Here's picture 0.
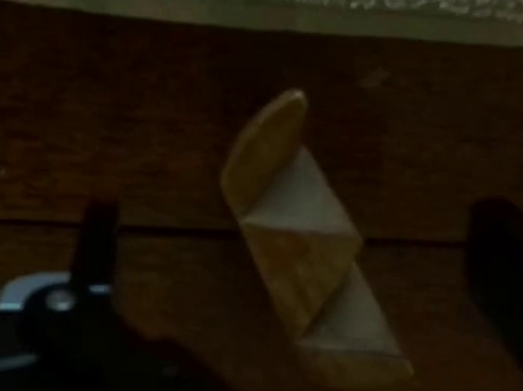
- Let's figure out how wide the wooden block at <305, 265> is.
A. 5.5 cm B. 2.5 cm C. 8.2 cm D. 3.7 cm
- B
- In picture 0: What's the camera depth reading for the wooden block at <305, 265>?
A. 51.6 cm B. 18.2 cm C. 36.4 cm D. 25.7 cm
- B
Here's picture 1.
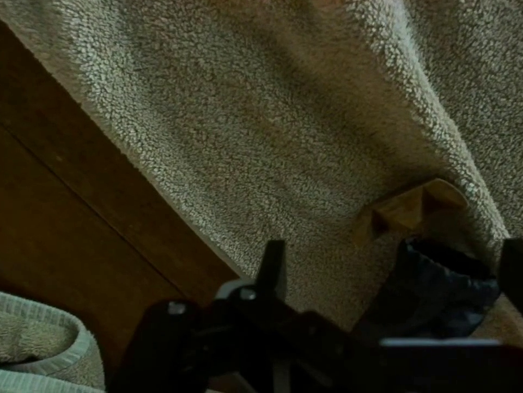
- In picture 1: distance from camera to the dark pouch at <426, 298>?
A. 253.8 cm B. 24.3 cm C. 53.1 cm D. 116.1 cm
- B
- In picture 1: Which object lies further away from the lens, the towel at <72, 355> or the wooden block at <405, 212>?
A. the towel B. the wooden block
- A
